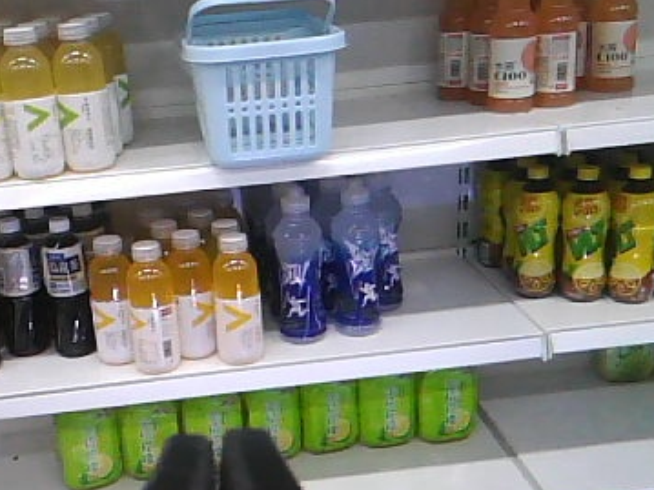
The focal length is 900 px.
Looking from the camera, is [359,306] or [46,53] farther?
[359,306]

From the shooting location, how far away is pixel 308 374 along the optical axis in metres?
1.276

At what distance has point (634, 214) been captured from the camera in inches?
54.28

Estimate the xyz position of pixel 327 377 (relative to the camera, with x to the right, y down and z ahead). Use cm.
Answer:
(0.0, 19.1, 128.6)

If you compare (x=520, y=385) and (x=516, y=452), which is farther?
(x=520, y=385)

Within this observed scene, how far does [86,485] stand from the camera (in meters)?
1.409

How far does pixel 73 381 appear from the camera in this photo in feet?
4.044

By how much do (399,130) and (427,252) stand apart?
0.417 m

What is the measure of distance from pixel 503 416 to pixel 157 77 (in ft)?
2.708

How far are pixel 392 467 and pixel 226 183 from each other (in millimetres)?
595

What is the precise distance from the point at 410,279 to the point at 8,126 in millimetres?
731

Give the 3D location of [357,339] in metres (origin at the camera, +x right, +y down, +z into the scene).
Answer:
(0.045, 0.141, 1.336)

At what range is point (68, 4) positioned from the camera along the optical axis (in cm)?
138.6

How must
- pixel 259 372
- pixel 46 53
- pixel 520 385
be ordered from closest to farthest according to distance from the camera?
pixel 46 53
pixel 259 372
pixel 520 385

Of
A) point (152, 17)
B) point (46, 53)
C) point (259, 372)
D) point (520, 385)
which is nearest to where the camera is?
point (46, 53)

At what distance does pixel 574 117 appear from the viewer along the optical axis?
50.75 inches

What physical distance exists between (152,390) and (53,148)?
36.2 cm

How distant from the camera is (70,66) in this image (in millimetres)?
1096

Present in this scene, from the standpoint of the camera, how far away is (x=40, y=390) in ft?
3.976

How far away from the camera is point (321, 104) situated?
112.2cm

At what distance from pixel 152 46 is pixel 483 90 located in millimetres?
520

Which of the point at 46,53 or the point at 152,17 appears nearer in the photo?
the point at 46,53

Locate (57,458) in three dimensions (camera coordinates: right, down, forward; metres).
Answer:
(-0.461, 0.367, 1.497)
